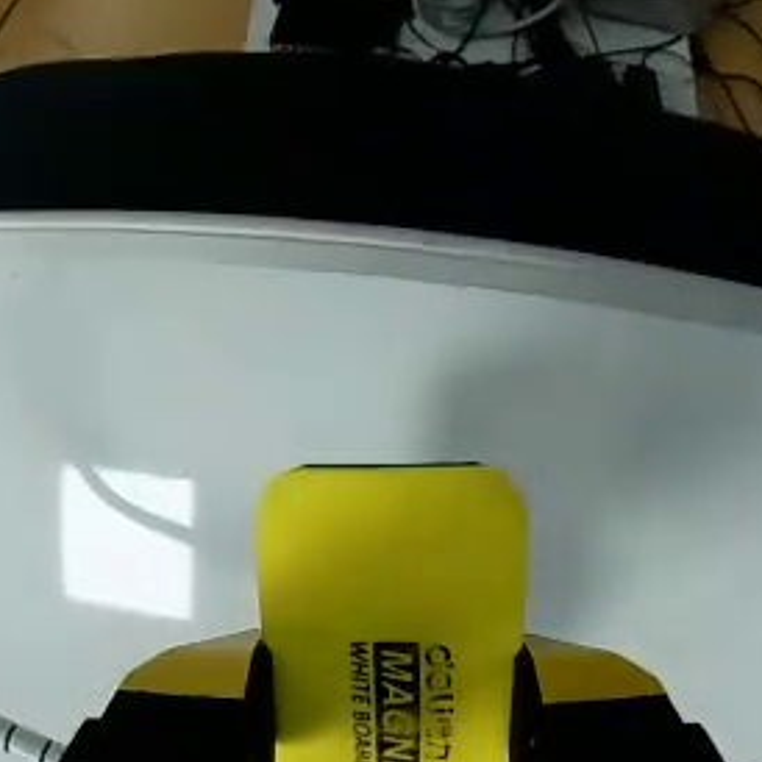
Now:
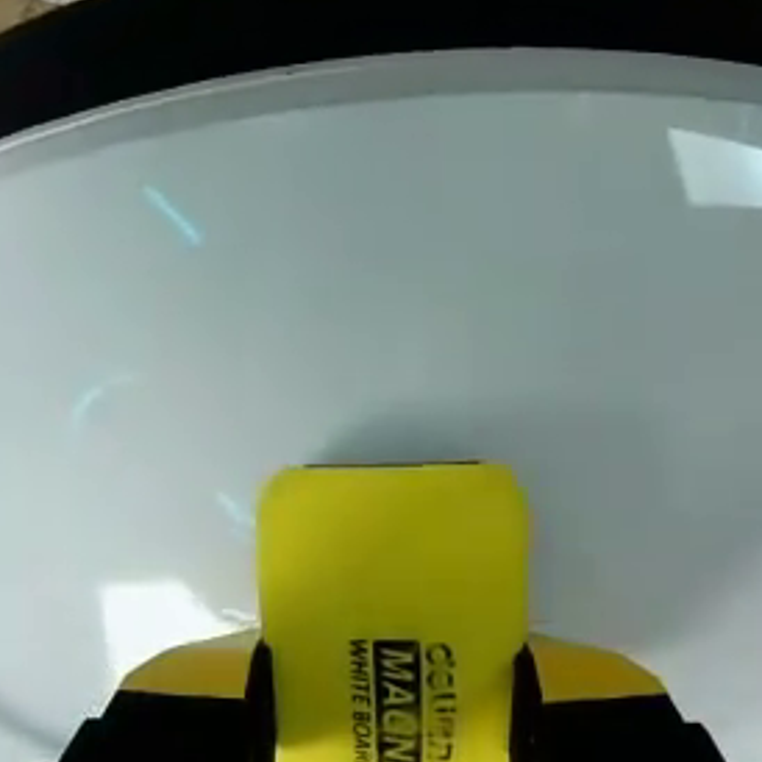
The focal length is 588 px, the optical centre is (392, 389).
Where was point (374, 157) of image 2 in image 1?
[491, 344]
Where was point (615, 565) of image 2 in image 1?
[580, 641]
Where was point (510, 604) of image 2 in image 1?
moved
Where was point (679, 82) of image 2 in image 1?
[725, 311]
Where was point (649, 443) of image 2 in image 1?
[620, 574]
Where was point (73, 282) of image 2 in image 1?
[236, 386]
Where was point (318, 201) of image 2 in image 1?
[445, 372]
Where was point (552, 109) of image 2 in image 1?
[625, 327]
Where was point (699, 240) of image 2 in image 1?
[694, 445]
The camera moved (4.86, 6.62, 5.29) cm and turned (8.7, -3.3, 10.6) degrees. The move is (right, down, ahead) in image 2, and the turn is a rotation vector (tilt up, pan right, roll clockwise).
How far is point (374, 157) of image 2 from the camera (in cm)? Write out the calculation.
In image 1: (491, 344)
Lens distortion: too large to triangulate
Estimated depth ≈ 14.1 cm
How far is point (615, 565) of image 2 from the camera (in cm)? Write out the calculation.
In image 1: (580, 641)
Lens distortion: too large to triangulate
Estimated depth ≈ 12.4 cm
